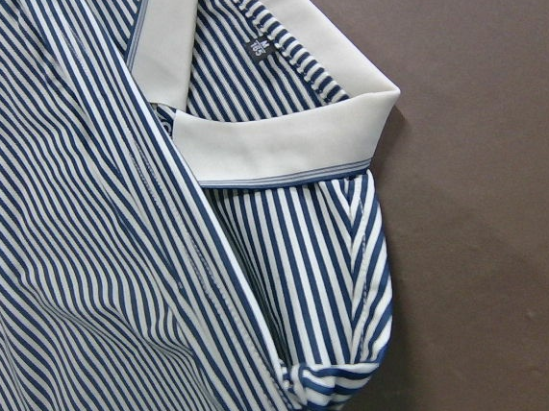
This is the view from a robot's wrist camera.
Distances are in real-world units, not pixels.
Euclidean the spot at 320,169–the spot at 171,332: 106 mm
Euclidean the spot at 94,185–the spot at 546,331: 238 mm
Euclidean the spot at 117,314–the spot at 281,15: 183 mm
